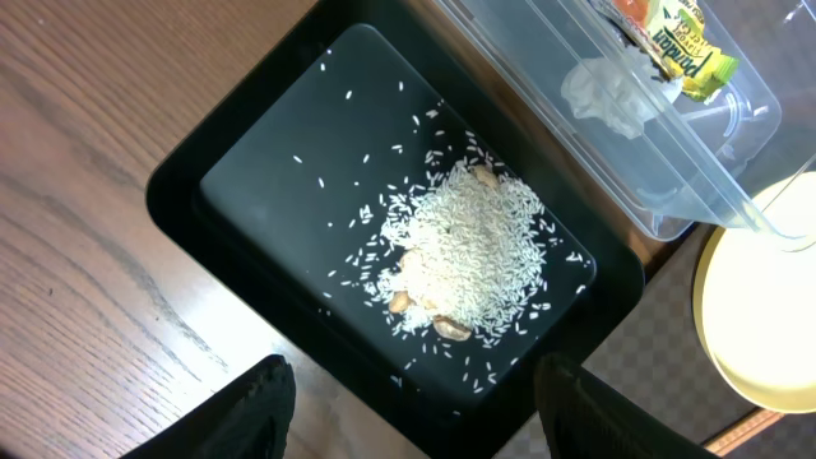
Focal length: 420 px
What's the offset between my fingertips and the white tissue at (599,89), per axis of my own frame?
0.108 m right, 0.041 m up, 0.176 m forward.
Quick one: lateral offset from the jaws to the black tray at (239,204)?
0.112 m left.
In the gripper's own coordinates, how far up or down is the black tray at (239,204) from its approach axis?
0.032 m down.
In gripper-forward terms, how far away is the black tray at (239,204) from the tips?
0.180 m.
